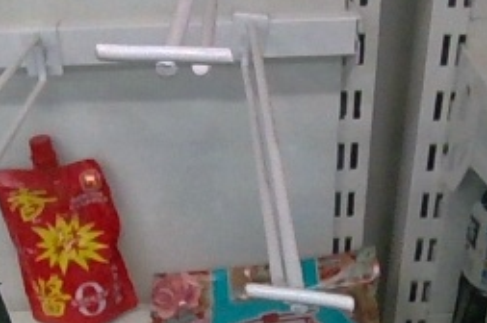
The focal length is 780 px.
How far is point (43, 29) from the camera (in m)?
0.536
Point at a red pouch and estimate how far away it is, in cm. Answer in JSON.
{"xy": [60, 212], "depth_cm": 63.4}
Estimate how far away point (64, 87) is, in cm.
58.9
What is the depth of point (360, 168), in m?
0.666
